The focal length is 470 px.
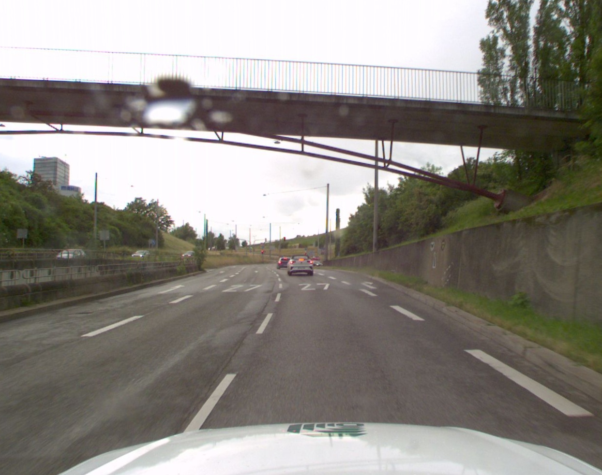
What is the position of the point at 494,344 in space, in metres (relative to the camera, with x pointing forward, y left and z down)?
(7.23, -3.06, 1.66)

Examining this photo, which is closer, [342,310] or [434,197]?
[342,310]

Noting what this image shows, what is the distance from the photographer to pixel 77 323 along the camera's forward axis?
10.9 metres

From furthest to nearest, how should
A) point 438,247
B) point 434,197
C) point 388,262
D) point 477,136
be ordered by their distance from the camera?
point 388,262 > point 434,197 > point 477,136 > point 438,247

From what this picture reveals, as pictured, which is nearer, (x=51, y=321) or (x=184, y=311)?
(x=51, y=321)

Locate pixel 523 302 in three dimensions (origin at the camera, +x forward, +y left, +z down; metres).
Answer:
(9.87, -4.79, 1.38)

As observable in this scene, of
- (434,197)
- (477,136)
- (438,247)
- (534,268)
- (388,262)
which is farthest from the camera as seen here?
(388,262)

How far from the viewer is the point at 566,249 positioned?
27.8 ft

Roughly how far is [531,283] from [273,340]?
5813 mm

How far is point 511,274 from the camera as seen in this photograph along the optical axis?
11.0 meters

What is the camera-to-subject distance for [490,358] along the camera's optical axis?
20.9ft

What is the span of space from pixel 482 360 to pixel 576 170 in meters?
12.9

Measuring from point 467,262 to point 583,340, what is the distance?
8830 millimetres

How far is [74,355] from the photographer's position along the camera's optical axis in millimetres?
7358

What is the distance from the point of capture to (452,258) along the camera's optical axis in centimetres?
1640

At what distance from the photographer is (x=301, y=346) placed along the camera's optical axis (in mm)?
7648

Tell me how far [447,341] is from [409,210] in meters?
22.7

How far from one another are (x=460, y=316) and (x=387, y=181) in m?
35.2

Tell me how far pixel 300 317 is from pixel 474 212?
1567 cm

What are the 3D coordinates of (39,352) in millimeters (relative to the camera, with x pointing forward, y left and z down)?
(7585, 4127, 1817)

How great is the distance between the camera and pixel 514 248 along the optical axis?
10.9 meters

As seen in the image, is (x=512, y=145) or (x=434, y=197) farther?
(x=434, y=197)

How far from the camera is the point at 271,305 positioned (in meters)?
13.6
